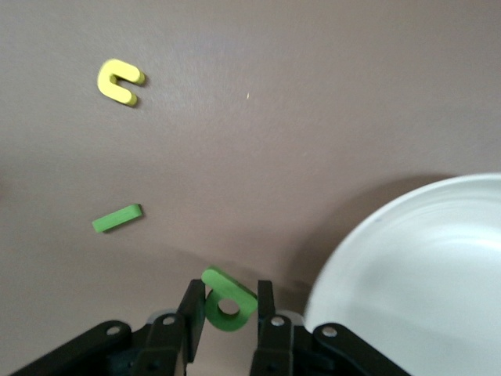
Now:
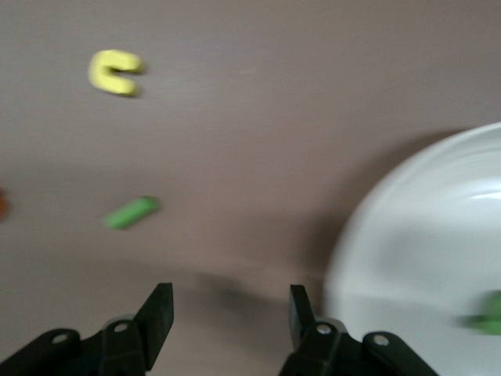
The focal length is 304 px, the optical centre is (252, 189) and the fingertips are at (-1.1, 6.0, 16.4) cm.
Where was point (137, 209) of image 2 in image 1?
[124, 215]
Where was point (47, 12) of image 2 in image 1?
[60, 16]
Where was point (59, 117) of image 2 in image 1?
[60, 118]
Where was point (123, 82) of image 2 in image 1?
[125, 92]
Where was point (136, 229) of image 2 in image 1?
[121, 233]
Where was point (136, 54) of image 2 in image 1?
[140, 66]
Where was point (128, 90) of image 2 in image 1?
[130, 100]
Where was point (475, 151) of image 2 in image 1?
[450, 197]
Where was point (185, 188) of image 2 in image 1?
[174, 199]
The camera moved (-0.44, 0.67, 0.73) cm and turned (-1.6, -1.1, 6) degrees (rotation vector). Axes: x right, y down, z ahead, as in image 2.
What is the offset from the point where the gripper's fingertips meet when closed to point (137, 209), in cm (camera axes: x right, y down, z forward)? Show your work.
Same point in image 1: (124, 215)
Lens distortion: small
Without the rotation = (124, 215) rotated by (1.6, 1.1, -6) degrees = (134, 219)
Shift in y = 219 − 209 = 10 px
Pixels from centre = 219 − 189 = 30 px
Depth = (focal length × move down − pixels from centre × move ahead) / shift = (304 × 0.67 − 30 × 0.73) / 10 = (203.68 − 21.9) / 10 = 181.78 / 10 = 18.2 cm
Right of the camera = (x − centre x) × depth / focal length = (137 − 252) × 18.2 / 304 = -6.9 cm
Down from the camera = (y − centre y) × depth / focal length = (209 − 189) × 18.2 / 304 = 1.2 cm
From the fingertips = (right, down, depth) − fingertips = (-6.9, 1.2, 18.2) − (-1.1, 6.0, 16.4) = (-5.8, -4.8, 1.8) cm
Between the fingers? no
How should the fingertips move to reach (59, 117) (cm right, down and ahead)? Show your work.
Same point in image 1: (60, 118)
Lens distortion: small
Without the rotation = (60, 118) rotated by (1.6, 1.1, -6) degrees = (60, 130)
Shift in y = 130 − 117 = 13 px
Pixels from centre = 130 − 189 = -59 px
Depth = (focal length × move down − pixels from centre × move ahead) / shift = (304 × 0.67 − (-59) × 0.73) / 13 = (203.68 − (-43.07)) / 13 = 246.75 / 13 = 19.0 cm
Right of the camera = (x − centre x) × depth / focal length = (59 − 252) × 19.0 / 304 = -12.1 cm
Down from the camera = (y − centre y) × depth / focal length = (117 − 189) × 19.0 / 304 = -4.5 cm
From the fingertips = (right, down, depth) − fingertips = (-12.1, -4.5, 19.0) − (-1.1, 6.0, 16.4) = (-11.0, -10.5, 2.6) cm
Between the fingers? no
